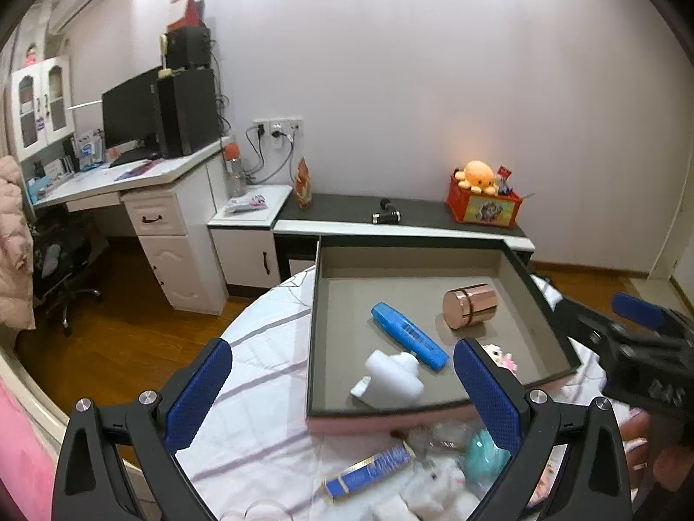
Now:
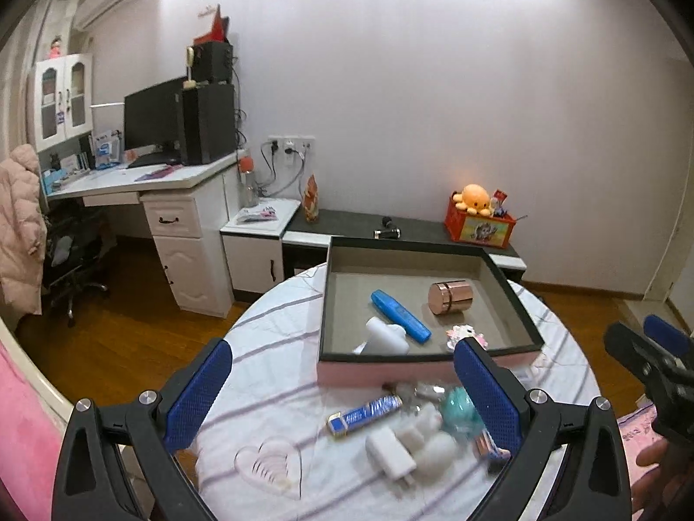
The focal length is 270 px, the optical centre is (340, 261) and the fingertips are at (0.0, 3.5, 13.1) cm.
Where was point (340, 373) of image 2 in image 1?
[337, 425]
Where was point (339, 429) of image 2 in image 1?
[338, 494]
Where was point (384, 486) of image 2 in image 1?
out of view
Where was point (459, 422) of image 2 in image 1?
[484, 478]
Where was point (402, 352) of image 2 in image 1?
[414, 396]
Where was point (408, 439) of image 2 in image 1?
[423, 511]
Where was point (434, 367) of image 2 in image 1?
[454, 412]
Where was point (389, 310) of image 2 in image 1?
[395, 330]
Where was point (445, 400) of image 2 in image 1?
[467, 449]
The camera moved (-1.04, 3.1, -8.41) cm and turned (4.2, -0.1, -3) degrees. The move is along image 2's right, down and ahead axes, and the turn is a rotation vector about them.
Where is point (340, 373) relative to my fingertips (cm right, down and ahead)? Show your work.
Match in image 1: (337, 425)
Lens distortion: too large to triangulate
Depth by eye ≈ 26.3 cm
Right of the camera ≈ 0.1 cm
Down from the camera ≈ 11.6 cm
From the fingertips = (right, down, depth) − fingertips = (0.1, 11.6, 26.3) − (0.0, 3.5, 13.1) = (0.1, 8.1, 13.2) cm
Between the fingers? no
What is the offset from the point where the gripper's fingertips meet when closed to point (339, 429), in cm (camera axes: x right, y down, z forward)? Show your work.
Match in image 1: (338, 494)
Lens distortion: too large to triangulate
Depth by eye ≈ 22.4 cm
Right of the camera ≈ 0.0 cm
Down from the camera ≈ 16.2 cm
From the fingertips = (right, down, depth) − fingertips = (0.0, 16.2, 22.4) − (0.0, 3.5, 13.1) = (0.0, 12.7, 9.3) cm
Between the fingers? no
